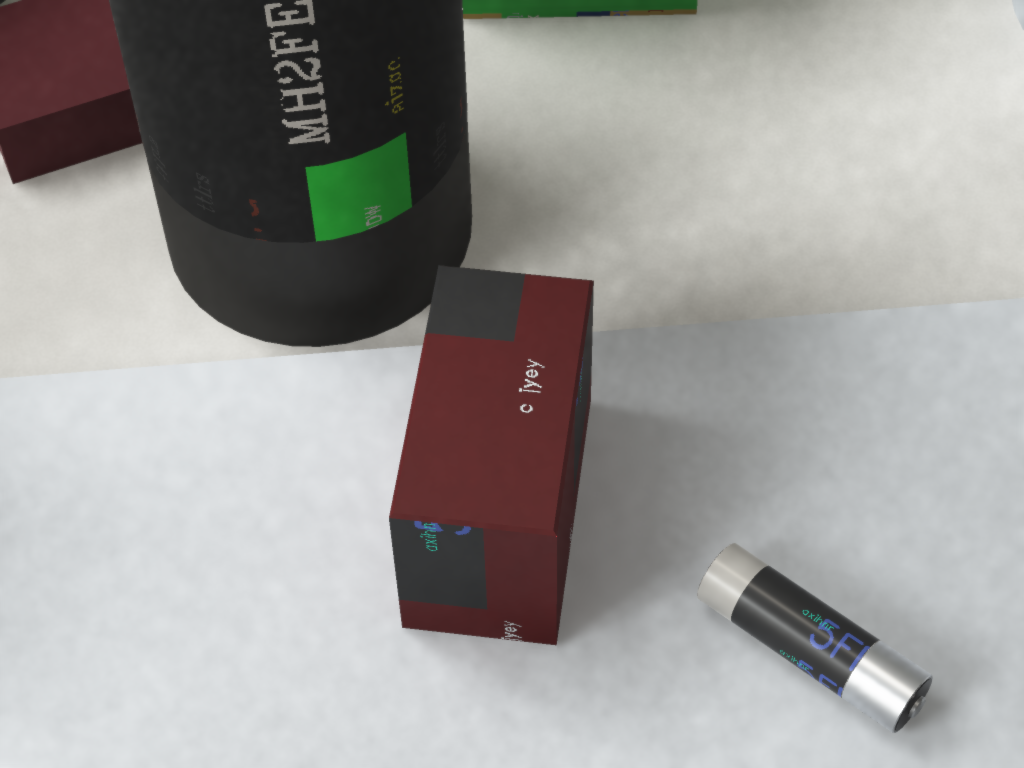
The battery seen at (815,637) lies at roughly 17 inches from the camera.
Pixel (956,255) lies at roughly 21 inches from the camera.
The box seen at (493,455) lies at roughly 17 inches from the camera.
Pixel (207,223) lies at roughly 19 inches from the camera.
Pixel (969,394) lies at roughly 19 inches from the camera.
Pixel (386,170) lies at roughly 19 inches from the camera.
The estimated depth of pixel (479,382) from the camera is 17 inches.
